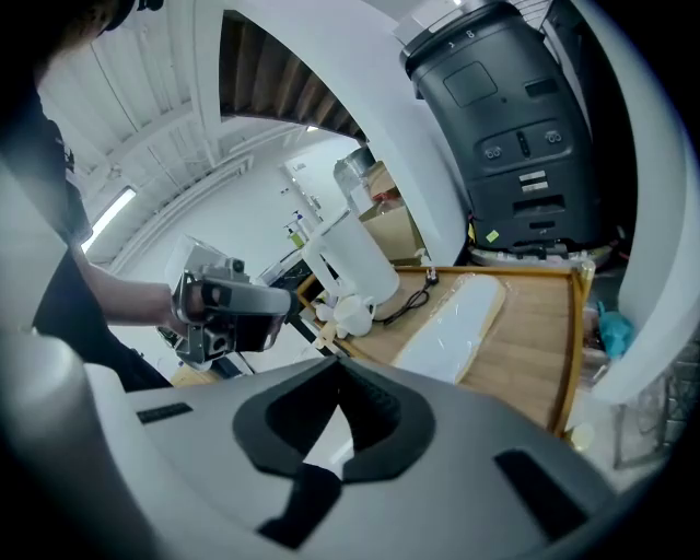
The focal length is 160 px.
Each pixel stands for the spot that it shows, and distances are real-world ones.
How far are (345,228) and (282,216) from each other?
3083 mm

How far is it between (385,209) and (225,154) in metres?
2.725

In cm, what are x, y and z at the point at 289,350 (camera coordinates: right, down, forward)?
(-62.9, 82.1, 177.6)

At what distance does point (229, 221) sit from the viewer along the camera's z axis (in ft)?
8.448

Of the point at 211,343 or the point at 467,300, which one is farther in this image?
the point at 467,300

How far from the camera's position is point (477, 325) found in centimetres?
20.2

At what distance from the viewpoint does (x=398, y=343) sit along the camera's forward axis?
31.5 centimetres

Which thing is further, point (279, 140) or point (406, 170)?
point (279, 140)

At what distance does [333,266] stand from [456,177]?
0.965 metres

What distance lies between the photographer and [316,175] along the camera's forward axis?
317.0 centimetres

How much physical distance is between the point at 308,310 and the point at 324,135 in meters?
4.244

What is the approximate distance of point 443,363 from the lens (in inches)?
7.52

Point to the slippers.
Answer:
(454, 318)

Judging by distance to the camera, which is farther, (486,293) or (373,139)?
(373,139)

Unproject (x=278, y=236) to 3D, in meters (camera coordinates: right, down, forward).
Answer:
(-1.249, -0.817, 2.987)

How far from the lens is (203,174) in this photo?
2.113 meters

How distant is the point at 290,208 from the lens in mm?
3037

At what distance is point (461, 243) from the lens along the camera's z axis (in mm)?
803
